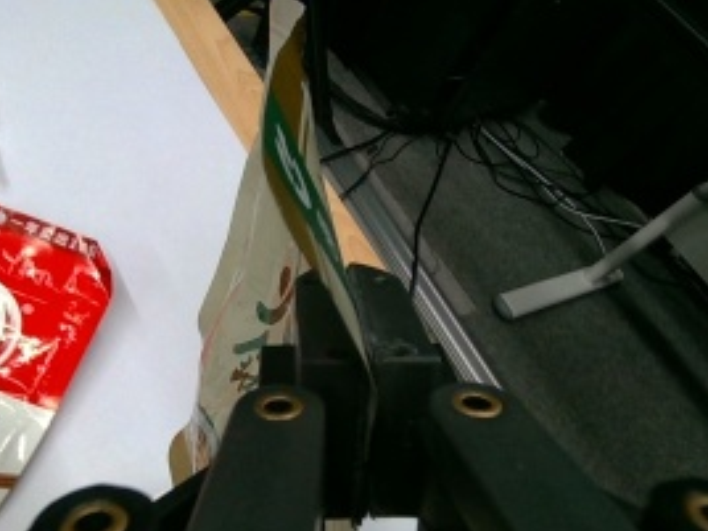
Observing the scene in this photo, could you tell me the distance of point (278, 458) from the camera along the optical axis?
6.1 centimetres

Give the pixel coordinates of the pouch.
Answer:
[265,273]

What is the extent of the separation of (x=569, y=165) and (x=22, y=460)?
6.862 feet

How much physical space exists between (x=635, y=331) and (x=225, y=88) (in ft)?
5.057

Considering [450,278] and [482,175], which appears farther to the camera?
[482,175]

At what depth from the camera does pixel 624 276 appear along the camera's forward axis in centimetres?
185.4

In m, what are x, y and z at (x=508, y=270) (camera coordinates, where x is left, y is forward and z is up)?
(-0.420, 1.633, -0.015)

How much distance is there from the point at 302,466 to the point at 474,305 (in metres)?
1.477

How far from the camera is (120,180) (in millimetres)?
404

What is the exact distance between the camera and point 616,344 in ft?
5.406

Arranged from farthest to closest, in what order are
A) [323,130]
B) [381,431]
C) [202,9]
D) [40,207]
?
[323,130]
[202,9]
[40,207]
[381,431]

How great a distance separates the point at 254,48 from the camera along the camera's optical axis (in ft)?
5.357

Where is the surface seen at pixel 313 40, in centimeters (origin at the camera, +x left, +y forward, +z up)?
(11.3, 154.0, 60.2)

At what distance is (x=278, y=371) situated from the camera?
0.285ft

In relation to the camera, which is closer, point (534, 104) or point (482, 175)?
point (482, 175)

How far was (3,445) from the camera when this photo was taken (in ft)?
0.889

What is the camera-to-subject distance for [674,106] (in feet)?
5.923

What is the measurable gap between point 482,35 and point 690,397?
1.128 meters
